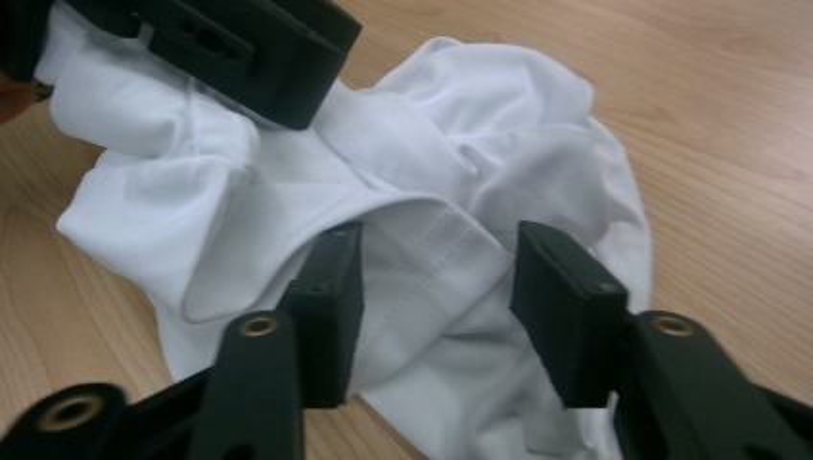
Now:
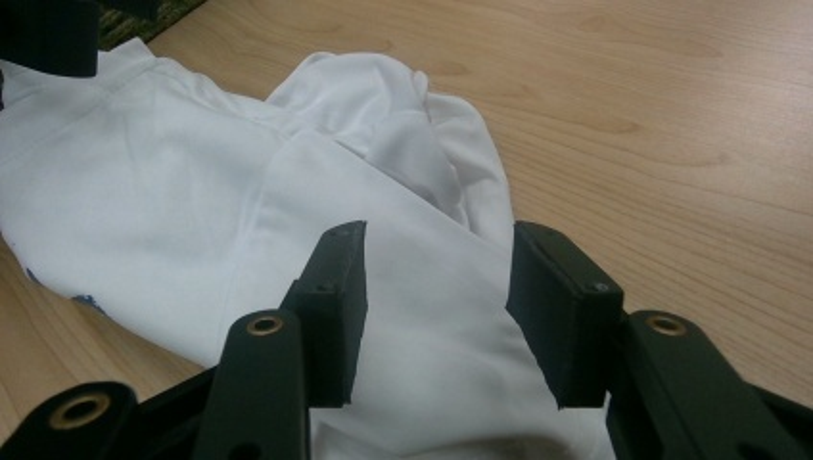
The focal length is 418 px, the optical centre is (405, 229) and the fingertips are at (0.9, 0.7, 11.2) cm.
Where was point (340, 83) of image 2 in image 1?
[475, 76]
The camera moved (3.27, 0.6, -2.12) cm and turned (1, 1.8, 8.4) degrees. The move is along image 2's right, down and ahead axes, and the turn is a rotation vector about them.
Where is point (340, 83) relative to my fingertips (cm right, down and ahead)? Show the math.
Same point in image 1: (475, 76)
Lens distortion: small
With the camera's turn undone = (475, 76) rotated by (-1, -1.8, -8.4) degrees = (439, 77)
Disparity in x = 439 − 340 = 99 px
Pixels from centre = 439 − 405 = 34 px
Depth = (focal length × move right − pixels from centre × move ahead) ÷ disparity = (418 × 3.27 − 34 × (-2.12)) ÷ 99 = (1366.86 − (-72.08)) ÷ 99 = 1438.94 ÷ 99 = 14.5 cm
Right of the camera = (x − centre x) × depth ÷ focal length = (340 − 405) × 14.5 ÷ 418 = -2.3 cm
Down from the camera = (y − centre y) × depth ÷ focal length = (83 − 229) × 14.5 ÷ 418 = -5.1 cm
From the fingertips = (right, down, depth) − fingertips = (-2.3, -5.1, 14.5) − (0.9, 0.7, 11.2) = (-3.2, -5.8, 3.3) cm
If I closed now, would that point be between the fingertips? no
